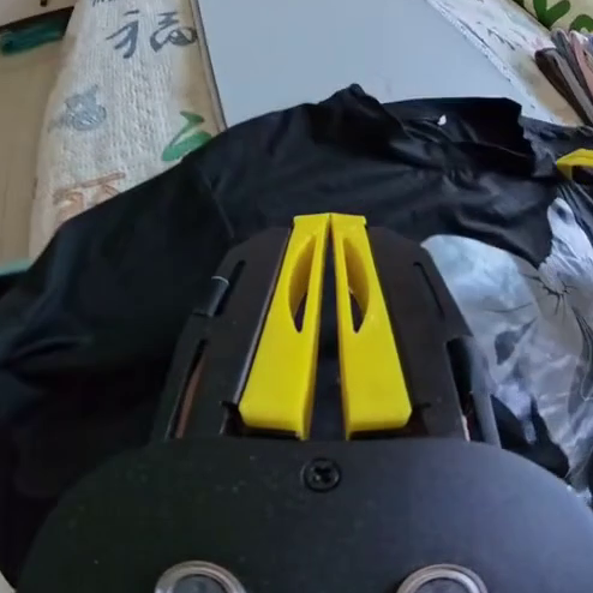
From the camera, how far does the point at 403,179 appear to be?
0.277m

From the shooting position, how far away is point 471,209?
28.2 cm

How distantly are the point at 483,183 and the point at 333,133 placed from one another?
6.53 inches

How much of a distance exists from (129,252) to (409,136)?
0.265 metres

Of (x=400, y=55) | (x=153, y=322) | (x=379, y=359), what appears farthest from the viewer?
(x=400, y=55)

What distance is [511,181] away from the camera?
0.305 metres

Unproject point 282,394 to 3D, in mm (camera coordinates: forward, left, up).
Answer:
(72, 3, -21)

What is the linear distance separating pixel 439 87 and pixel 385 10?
24.6 centimetres

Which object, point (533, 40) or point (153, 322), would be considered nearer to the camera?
point (153, 322)

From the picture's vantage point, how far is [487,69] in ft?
1.429

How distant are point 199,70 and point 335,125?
0.183 meters

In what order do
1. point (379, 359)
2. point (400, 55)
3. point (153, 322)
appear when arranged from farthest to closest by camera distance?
point (400, 55) → point (153, 322) → point (379, 359)

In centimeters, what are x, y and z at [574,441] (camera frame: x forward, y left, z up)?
(21.7, -22.6, -14.1)

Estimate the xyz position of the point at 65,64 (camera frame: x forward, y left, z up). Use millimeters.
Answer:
(306, 312, 271)

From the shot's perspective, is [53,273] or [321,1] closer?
[53,273]

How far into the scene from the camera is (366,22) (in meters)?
0.404

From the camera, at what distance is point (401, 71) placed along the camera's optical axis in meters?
0.363

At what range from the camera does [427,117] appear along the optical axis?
1.055 feet

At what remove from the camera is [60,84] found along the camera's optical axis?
294mm

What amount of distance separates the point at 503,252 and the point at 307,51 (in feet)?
1.080

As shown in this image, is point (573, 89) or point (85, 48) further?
point (573, 89)

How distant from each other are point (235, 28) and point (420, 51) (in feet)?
0.955

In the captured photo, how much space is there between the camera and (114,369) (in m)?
0.187
